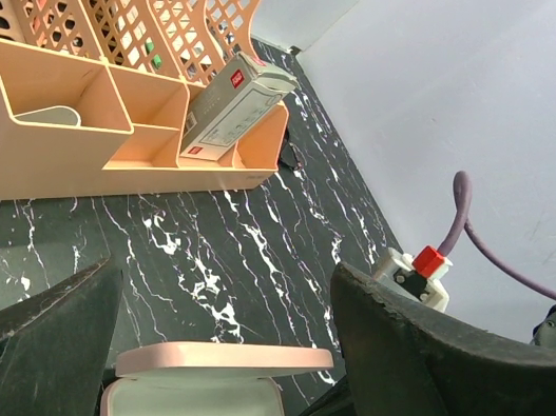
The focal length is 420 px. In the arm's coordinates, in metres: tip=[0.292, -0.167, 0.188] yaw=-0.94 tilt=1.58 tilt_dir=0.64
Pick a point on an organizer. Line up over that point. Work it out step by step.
Organizer: at (117, 41)
Spot straight below the gripper: (36, 388)
Error right in the picture ~ -0.037 m (measured parallel to the ground, though from here the point appears right of the landing spot)
Error up in the picture ~ 0.318 m
Picture right, in the arm's axes = (cos(yaw), sin(yaw)) = (cos(-0.94), sin(-0.94)) = (0.590, -0.808)
Picture up, in the arm's axes = (-sin(yaw), cos(yaw)) = (0.808, 0.590)
Move = error right * picture right + error up * picture up = -0.037 * (0.590, -0.808) + 0.318 * (0.808, 0.590) = (0.235, 0.218) m
New position = tip + move = (0.292, -0.167) + (0.235, 0.218) = (0.527, 0.051) m
Distance to move = sqrt(0.235**2 + 0.218**2) = 0.321 m
Already lined up (within 0.02 m)? 0.321 >= 0.02, so no
